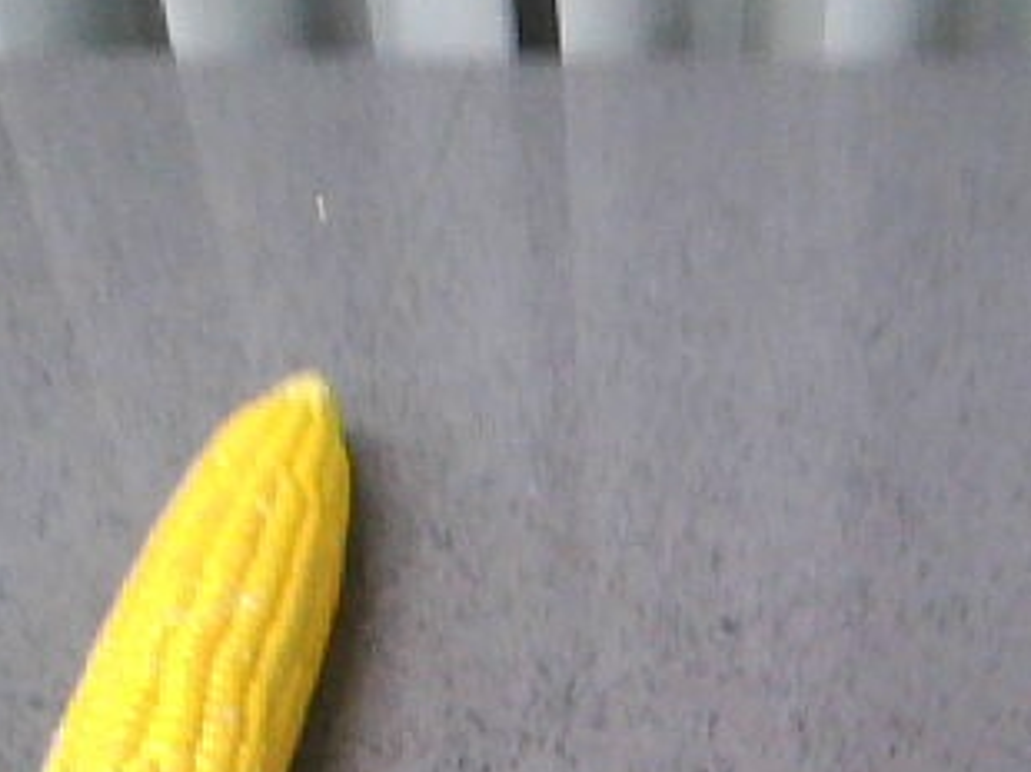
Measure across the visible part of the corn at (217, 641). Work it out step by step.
Physical size ≈ 4.8 cm
Opposite edges: (115, 608), (317, 675)
Size in pixels = √((317 - 115)² + (675 - 608)²) = 213 px
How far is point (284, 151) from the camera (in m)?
0.639
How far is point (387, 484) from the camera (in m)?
0.476
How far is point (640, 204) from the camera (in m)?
0.597
